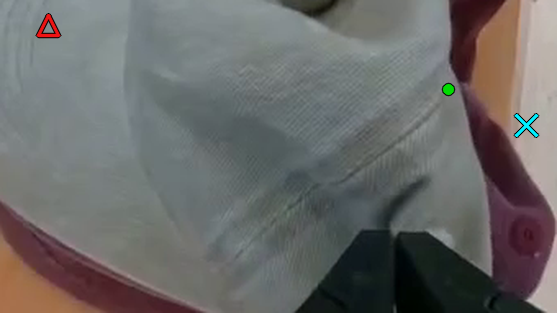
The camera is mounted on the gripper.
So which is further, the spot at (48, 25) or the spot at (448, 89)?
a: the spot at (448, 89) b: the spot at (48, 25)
b
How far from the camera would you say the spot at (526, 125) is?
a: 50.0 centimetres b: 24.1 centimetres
b
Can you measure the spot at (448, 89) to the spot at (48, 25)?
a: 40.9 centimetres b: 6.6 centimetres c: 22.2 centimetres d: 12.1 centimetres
d
